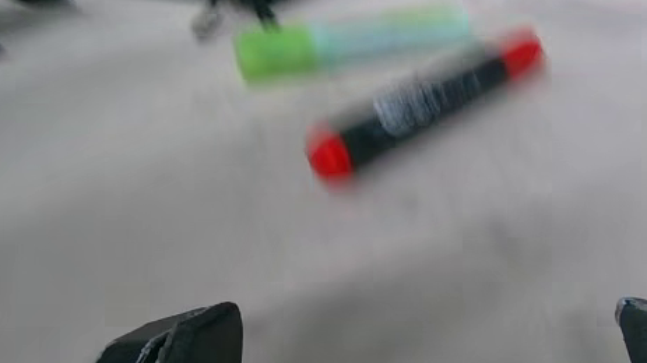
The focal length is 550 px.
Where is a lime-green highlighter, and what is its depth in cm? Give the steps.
Position in the image: (291, 49)
Edges: (236, 59), (467, 18)
Size in pixels = √((467 - 236)² + (59 - 18)²) = 235 px
True size ≈ 10.8 cm
Distance = focal length × true size / size in pixels = 550 × 10.8 / 235 = 25.3 cm
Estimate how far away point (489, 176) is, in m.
0.175
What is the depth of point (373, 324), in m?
0.128
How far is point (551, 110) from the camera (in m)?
0.204
